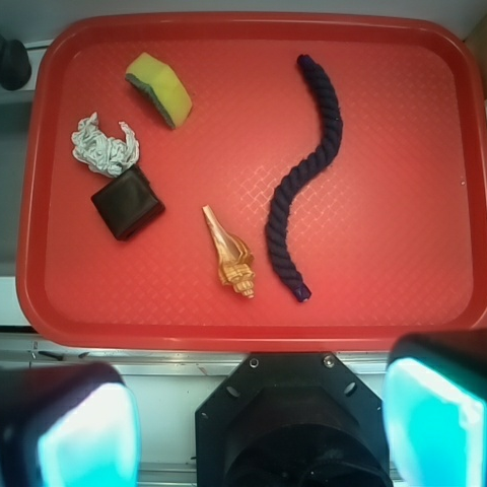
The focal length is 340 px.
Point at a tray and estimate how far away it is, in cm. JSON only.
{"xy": [402, 182], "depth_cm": 29.3}
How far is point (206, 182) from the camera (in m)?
0.288
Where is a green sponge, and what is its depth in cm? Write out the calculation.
Location: (157, 89)
Endpoints: (135, 59), (188, 116)
Size in the image = √((188 - 135)² + (116 - 59)²) = 78 px
Actual size ≈ 6.4 cm
Depth = focal length × actual size / size in the image = 340 × 6.4 / 78 = 27.9 cm
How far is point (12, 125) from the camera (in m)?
0.300
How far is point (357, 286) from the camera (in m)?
0.283
